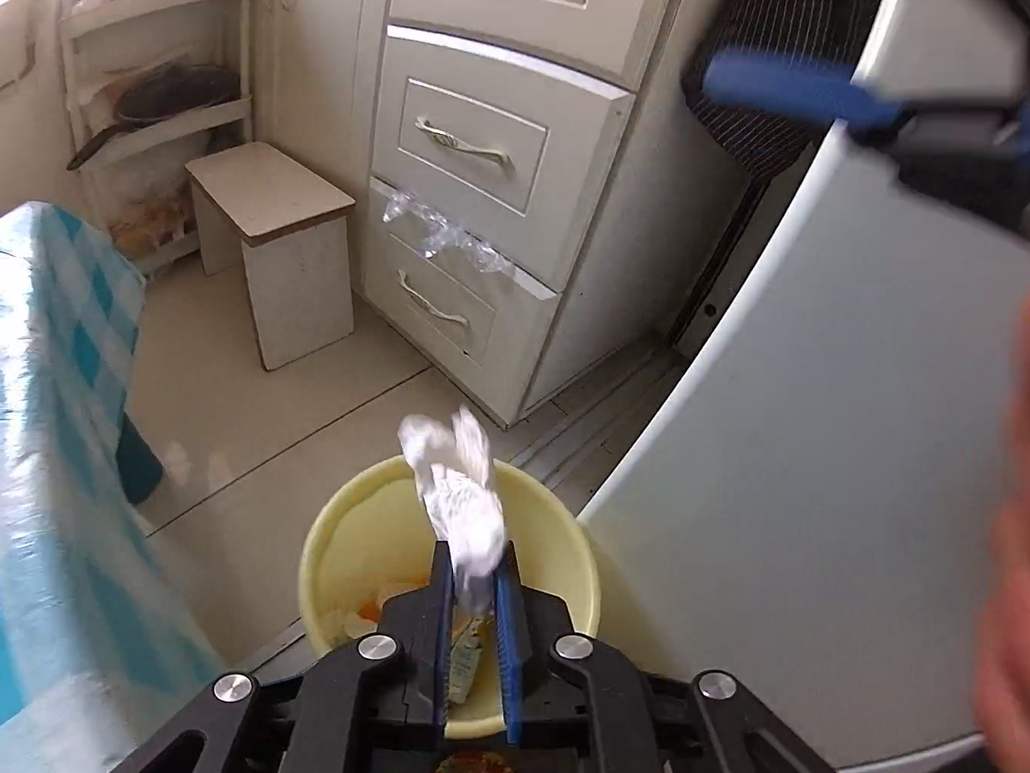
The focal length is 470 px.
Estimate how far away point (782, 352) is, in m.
0.19
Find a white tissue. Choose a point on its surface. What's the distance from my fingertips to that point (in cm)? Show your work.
Where the fingertips would meet: at (467, 558), depth: about 13.1 cm
White tissue: at (453, 462), depth: about 12.3 cm
Forward = object depth - fingertip depth = 12.3 - 13.1 = -0.8 cm
Right of the fingertips: about -0.4 cm
Down from the fingertips: about -2.8 cm
Straight-line distance = sqrt(forward^2 + right^2 + down^2) = sqrt((-0.8)^2 + (-0.4)^2 + (-2.8)^2) = 2.9 cm
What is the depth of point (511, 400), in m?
0.60
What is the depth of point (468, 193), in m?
0.46
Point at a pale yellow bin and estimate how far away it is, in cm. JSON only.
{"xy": [372, 535], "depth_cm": 38.4}
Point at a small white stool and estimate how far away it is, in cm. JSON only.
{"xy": [263, 208], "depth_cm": 55.9}
